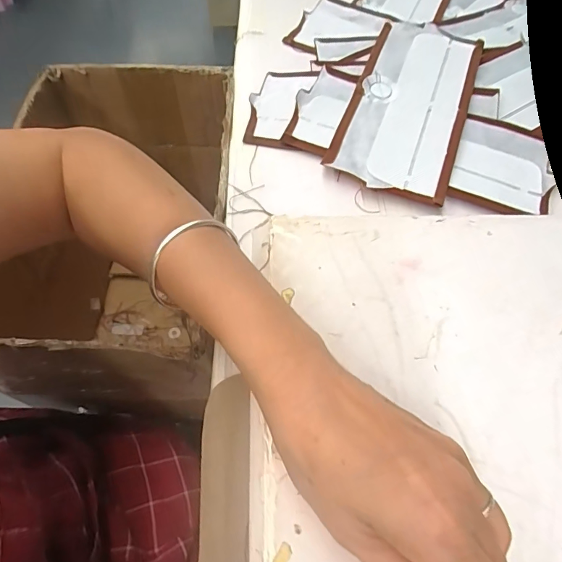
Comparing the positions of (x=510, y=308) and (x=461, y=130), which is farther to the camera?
(x=461, y=130)

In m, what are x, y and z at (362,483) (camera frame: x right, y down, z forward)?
(0.033, 0.083, 0.169)

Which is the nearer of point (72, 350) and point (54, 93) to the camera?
point (72, 350)

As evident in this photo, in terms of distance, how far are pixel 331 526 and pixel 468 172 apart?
30.6cm

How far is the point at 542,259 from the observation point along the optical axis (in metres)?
0.30

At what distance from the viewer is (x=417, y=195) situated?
34.7cm

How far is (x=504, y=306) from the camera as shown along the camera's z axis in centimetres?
28.1

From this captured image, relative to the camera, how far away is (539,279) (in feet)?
0.97

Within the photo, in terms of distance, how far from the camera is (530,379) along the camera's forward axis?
257 millimetres

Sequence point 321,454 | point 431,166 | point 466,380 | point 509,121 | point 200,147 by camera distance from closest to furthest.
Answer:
point 321,454 → point 466,380 → point 431,166 → point 509,121 → point 200,147

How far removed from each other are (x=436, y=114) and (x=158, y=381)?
36.1 cm

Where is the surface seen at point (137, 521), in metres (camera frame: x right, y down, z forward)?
(-0.132, 0.221, 0.380)

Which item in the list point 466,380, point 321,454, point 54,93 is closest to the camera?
point 321,454

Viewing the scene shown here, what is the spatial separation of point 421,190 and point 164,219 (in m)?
0.22

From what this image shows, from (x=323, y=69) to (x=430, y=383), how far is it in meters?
0.32

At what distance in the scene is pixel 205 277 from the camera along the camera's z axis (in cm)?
22.1

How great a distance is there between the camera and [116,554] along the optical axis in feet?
1.13

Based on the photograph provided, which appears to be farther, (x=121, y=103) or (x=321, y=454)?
(x=121, y=103)

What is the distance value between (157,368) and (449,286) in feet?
0.80

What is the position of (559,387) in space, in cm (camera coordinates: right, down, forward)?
(17.2, 6.6, 25.5)

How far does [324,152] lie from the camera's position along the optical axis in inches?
14.45

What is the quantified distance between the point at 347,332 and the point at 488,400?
9.3cm

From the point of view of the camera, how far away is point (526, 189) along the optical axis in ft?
1.17
